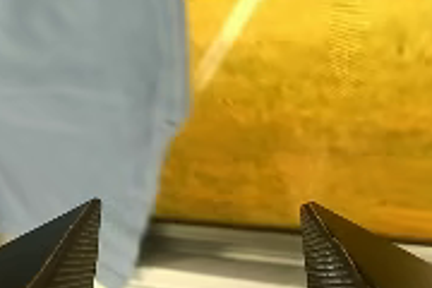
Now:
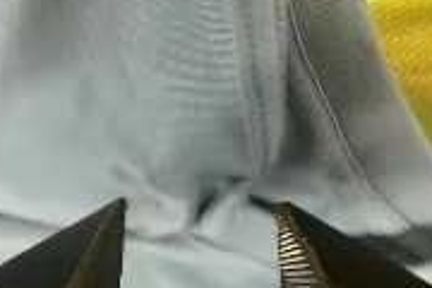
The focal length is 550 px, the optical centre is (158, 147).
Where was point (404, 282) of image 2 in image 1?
on the gripper
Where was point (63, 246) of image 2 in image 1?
on the gripper
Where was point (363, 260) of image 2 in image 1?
on the gripper
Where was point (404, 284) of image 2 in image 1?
on the gripper
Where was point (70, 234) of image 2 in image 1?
on the gripper
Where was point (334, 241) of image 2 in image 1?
on the gripper
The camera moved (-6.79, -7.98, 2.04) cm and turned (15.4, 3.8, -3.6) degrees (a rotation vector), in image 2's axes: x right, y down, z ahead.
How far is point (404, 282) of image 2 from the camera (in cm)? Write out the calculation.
Same point in image 1: it moves with the camera, so can't triangulate
Depth by eye ≈ 11.6 cm
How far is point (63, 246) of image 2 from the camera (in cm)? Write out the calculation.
Same point in image 1: it moves with the camera, so can't triangulate
Depth by eye ≈ 13.8 cm
